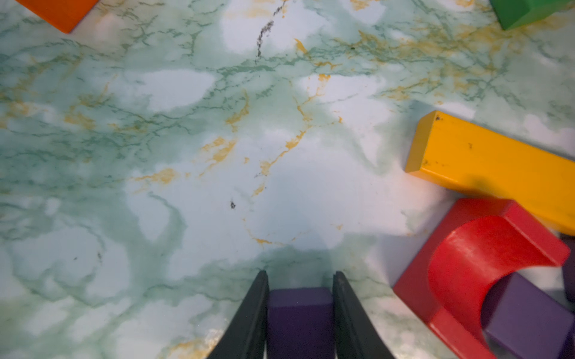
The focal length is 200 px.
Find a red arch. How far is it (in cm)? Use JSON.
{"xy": [466, 249], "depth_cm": 9.2}
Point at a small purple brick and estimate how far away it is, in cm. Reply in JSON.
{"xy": [300, 320], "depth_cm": 8.3}
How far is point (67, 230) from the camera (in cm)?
10.2
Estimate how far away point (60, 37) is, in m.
0.113
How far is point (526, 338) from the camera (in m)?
0.087
